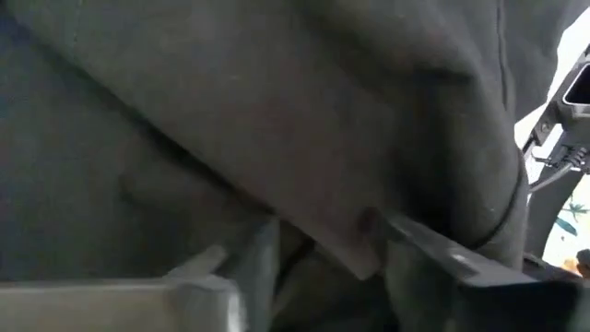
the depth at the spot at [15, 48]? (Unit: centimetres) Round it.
9 centimetres from the camera.
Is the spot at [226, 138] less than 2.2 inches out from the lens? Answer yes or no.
No
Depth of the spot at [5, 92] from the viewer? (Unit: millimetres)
It's roughly 86 millimetres from the lens.
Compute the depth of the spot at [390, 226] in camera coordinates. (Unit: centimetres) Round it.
9 centimetres from the camera.
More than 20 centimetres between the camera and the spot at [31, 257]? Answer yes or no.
No
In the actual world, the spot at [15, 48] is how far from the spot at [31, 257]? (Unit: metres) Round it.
About 0.06 metres, straight-line.
